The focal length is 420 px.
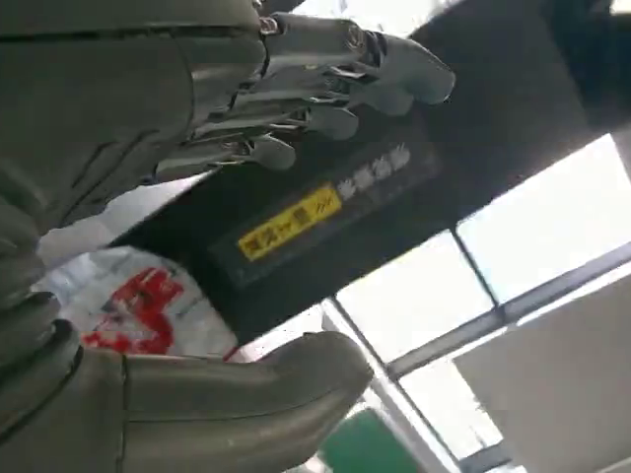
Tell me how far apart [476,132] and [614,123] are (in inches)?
3.78

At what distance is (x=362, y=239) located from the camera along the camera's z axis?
33.3cm

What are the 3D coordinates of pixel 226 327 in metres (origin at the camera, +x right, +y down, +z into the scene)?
(-0.079, 0.081, 0.378)

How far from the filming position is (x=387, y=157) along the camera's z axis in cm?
30.7

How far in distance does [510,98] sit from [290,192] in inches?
6.68

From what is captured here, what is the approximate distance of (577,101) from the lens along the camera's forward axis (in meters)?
0.282

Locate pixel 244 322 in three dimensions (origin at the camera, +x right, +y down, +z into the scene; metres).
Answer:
(-0.063, 0.076, 0.375)

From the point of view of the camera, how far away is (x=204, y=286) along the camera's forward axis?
364 mm

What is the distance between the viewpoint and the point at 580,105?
11.14 inches

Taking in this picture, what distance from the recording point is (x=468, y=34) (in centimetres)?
27.2

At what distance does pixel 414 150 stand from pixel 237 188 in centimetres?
13.6

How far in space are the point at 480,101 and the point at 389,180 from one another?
0.083 meters

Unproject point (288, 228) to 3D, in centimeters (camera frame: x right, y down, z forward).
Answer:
(-2.1, -0.7, 33.5)

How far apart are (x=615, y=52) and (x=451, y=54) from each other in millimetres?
108

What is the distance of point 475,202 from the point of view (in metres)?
0.314

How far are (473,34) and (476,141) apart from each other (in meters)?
0.070

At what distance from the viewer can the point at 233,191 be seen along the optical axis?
0.328 meters

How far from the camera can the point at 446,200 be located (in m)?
0.315
